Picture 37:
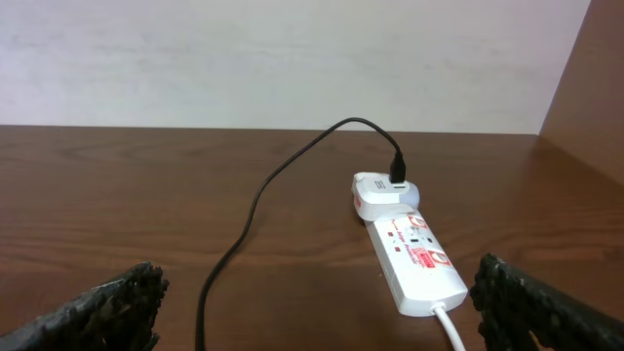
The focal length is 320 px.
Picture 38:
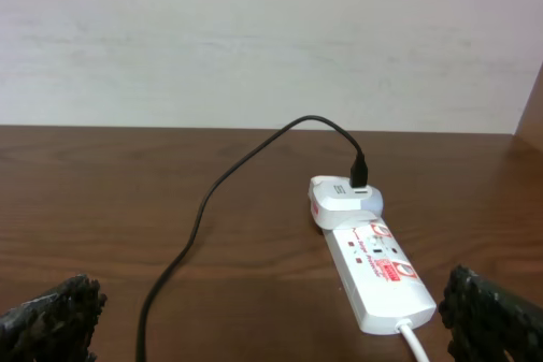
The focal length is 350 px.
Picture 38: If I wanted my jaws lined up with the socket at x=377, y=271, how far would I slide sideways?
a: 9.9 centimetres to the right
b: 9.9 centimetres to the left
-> a
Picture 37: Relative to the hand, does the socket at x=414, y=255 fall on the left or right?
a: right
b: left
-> a
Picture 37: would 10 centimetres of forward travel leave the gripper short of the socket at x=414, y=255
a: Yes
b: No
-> a
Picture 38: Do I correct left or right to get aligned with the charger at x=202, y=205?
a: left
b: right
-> a
